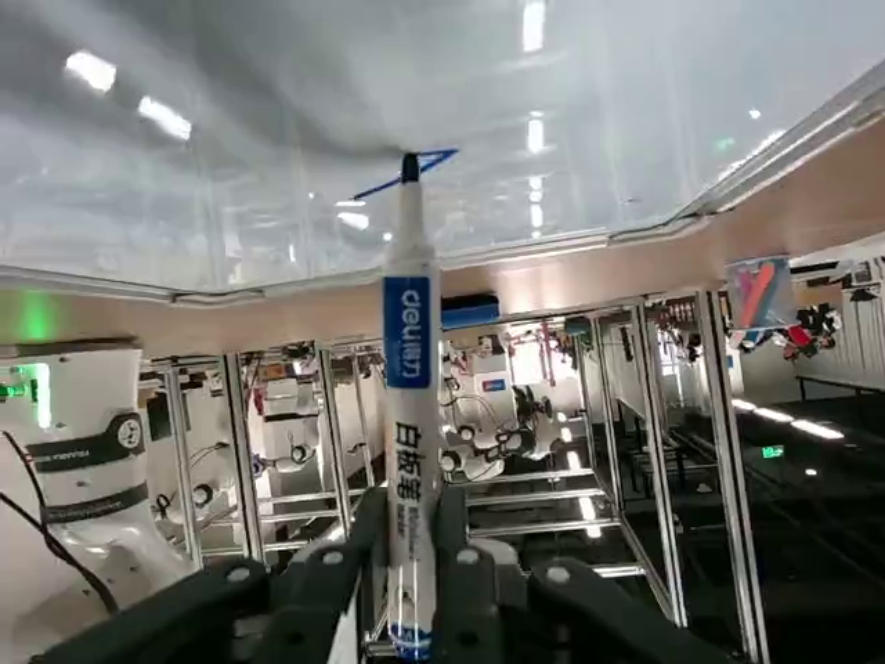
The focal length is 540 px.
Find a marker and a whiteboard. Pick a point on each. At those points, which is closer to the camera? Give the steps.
Marker: at (410, 400), depth ~ 13.2 cm
Whiteboard: at (248, 109), depth ~ 10.7 cm
Comparison: 10.7 < 13.2
Answer: whiteboard
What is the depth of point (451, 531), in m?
0.121
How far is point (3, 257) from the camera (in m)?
0.187
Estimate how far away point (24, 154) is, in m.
0.114
